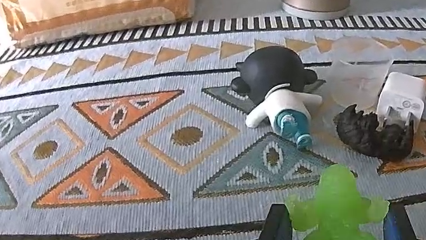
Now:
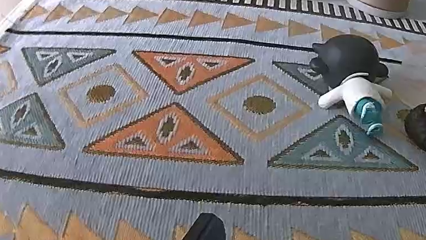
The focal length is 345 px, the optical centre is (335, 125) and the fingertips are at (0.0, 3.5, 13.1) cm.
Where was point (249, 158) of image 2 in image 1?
[175, 192]
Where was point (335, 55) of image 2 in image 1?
[254, 71]
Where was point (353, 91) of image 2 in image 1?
[274, 105]
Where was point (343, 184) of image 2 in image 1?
[270, 205]
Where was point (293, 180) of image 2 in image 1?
[218, 209]
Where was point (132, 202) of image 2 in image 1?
out of view
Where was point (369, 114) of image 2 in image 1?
[288, 127]
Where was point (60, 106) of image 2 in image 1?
[12, 167]
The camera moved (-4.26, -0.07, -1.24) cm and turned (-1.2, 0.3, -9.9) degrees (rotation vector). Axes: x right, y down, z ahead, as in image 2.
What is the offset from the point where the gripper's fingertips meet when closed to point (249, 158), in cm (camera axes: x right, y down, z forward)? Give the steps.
In image 1: (175, 192)
Lens distortion: too large to triangulate
Depth ≈ 17.1 cm
Right of the camera ≈ -4.4 cm
Down from the camera ≈ 1.7 cm
Offset = (right, down, depth) - fingertips = (-4.4, 1.7, 17.1) - (0.0, 3.5, 13.1) = (-4.4, -1.8, 4.0) cm
Between the fingers? no
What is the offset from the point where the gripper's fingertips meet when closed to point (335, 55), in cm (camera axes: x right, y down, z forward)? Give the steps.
In image 1: (254, 71)
Lens distortion: small
With the camera's turn undone = (254, 71) rotated by (1.2, -0.3, 9.9) degrees = (263, 50)
Shift in x = 263 - 335 = -72 px
Pixels from centre = 263 - 335 = -72 px
Depth = (focal length * move right - pixels from centre * move ahead) / shift = (345 * (-4.26) - (-72) * (-1.24)) / (-72) = (-1469.7 - 89.28) / (-72) = -1558.98 / (-72) = 21.7 cm
Right of the camera = (x - centre x) * depth / focal length = (335 - 335) * 21.7 / 345 = 0.0 cm
Down from the camera = (y - centre y) * depth / focal length = (55 - 125) * 21.7 / 345 = -4.4 cm
Offset = (right, down, depth) - fingertips = (0.0, -4.4, 21.7) - (0.0, 3.5, 13.1) = (0.0, -7.9, 8.6) cm
Between the fingers? no
